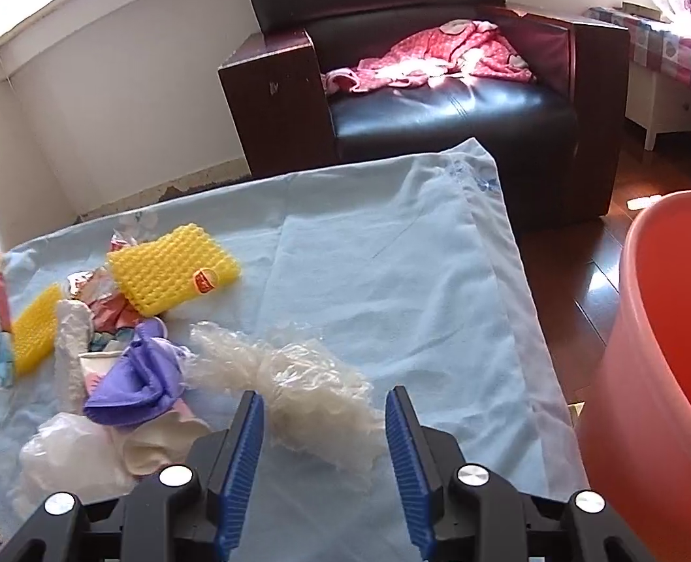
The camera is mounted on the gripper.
[INFO] the white plastic bag at pixel (74,455) distance from lens: 5 inches.
[INFO] the spot at (6,251) distance from lens: 40 inches.
[INFO] the spot at (539,418) distance from lens: 6 inches.
